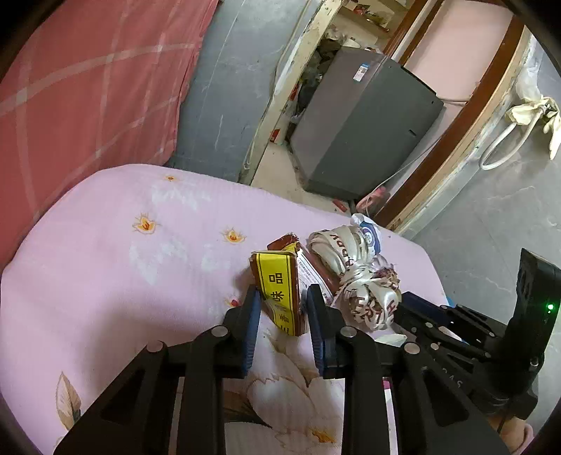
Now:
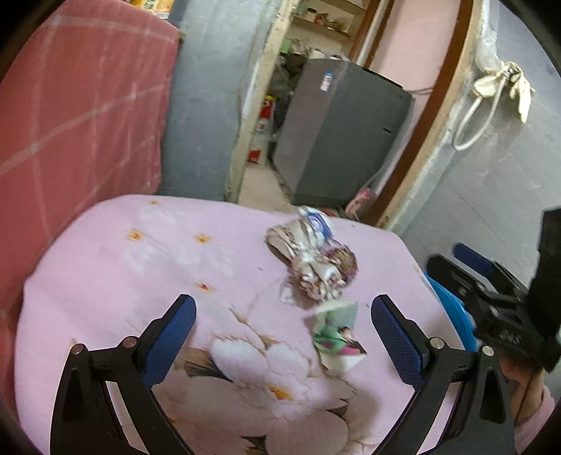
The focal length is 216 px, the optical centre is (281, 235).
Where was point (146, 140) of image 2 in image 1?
[166, 102]
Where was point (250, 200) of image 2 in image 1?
[264, 180]
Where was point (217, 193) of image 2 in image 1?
[233, 169]
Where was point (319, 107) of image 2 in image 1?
[349, 97]
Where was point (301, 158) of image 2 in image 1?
[322, 145]
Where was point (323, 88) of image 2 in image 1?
[357, 78]
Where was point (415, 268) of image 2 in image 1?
[441, 291]
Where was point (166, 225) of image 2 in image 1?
[186, 213]
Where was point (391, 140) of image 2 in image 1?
[415, 143]
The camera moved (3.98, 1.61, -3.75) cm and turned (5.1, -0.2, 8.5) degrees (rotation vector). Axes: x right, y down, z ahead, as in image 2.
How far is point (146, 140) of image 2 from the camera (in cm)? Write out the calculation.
Match in image 1: (166, 102)
Lens distortion: too large to triangulate
Depth ~ 33.3 cm
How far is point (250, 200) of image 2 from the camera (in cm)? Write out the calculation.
Match in image 1: (264, 180)
Lens distortion: small
Without the rotation = (264, 180) rotated by (-5.1, 0.2, -8.5) degrees = (259, 203)
Shift in x = 259 - 250 = 9 px, too small to triangulate
Depth ~ 115.7 cm
